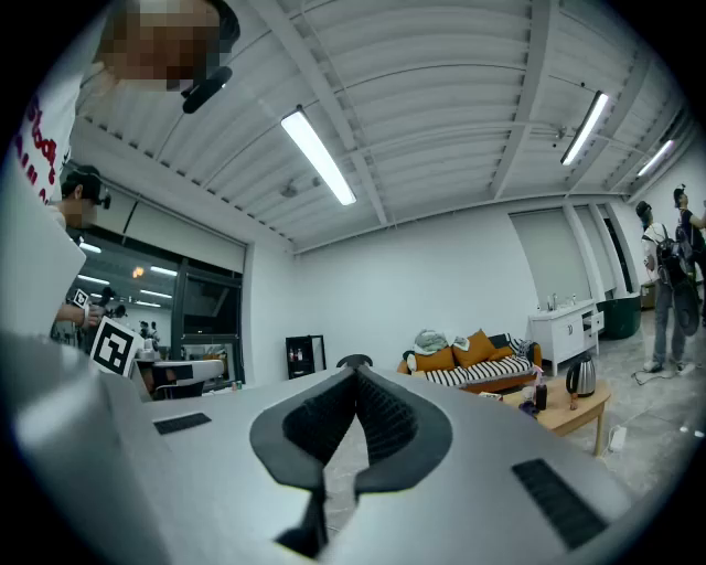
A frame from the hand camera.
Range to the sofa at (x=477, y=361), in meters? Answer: 1.78
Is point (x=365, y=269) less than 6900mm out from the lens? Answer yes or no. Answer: Yes.
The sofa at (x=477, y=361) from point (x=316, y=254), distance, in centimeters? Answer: 325
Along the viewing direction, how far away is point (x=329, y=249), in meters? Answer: 3.22
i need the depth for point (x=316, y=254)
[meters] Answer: 3.31
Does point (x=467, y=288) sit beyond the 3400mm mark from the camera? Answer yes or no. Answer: No.
